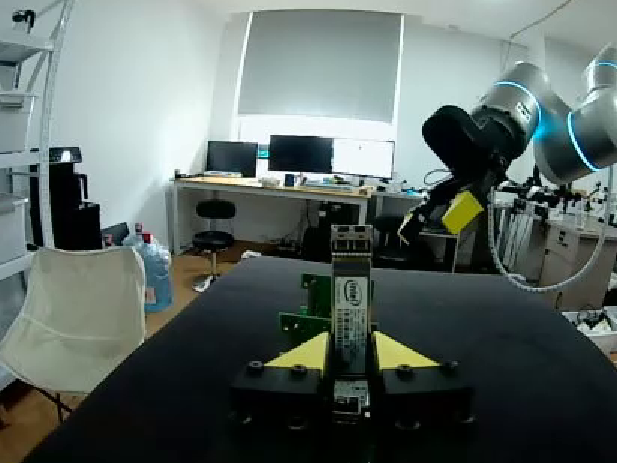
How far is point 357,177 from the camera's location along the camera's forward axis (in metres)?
2.94

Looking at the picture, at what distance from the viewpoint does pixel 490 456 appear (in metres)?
0.20

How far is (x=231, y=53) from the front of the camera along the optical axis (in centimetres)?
299.8

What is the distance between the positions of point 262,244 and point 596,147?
308.9cm

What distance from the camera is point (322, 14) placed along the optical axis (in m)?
2.70

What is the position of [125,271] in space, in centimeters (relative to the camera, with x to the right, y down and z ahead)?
(-66.9, 15.0, 99.8)

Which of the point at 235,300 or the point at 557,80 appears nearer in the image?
the point at 235,300

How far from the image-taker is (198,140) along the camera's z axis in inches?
119.77

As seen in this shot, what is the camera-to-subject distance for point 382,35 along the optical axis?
2.62 m

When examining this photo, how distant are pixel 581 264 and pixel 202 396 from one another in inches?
81.01

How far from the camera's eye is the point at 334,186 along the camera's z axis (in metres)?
2.73

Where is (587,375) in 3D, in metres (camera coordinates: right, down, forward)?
(0.377, 0.212, 0.274)

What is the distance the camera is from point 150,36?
1980 mm

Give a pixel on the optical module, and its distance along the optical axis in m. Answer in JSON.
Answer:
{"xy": [351, 292], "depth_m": 0.121}

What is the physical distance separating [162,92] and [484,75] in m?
3.04

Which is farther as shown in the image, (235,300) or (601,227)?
(601,227)

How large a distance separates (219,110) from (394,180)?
2000 mm

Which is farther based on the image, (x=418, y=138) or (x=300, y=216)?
(x=300, y=216)
